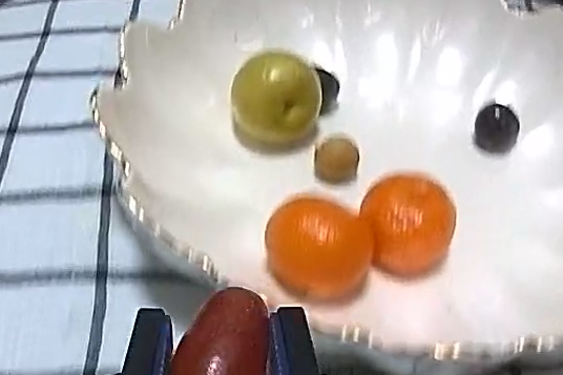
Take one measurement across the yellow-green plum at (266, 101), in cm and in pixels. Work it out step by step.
True size ~ 4.8 cm
Opposite edges: (230, 101), (322, 101)
Size in the image = 322 - 230 = 92 px
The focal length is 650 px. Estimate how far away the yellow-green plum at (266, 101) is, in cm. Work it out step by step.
Distance = focal length * true size / size in the image = 650 * 4.8 / 92 = 33.9 cm
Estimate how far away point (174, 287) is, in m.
0.287
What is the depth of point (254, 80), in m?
0.327
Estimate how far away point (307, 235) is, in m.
0.255
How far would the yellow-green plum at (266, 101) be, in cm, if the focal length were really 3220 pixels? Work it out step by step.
Distance = focal length * true size / size in the image = 3220 * 4.8 / 92 = 168.0 cm
